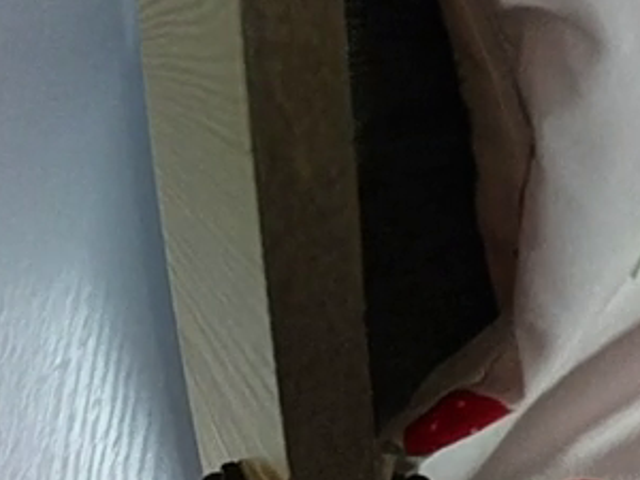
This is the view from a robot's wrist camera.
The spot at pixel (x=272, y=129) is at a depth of sixty millimetres.
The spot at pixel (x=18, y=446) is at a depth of one hundred seventy-one millimetres.
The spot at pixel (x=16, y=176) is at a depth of one hundred fifty-six millimetres.
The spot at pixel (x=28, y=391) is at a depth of one hundred sixty-nine millimetres.
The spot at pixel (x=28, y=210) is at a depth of one hundred fifty-nine millimetres.
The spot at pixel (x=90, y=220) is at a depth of one hundred sixty-five millimetres.
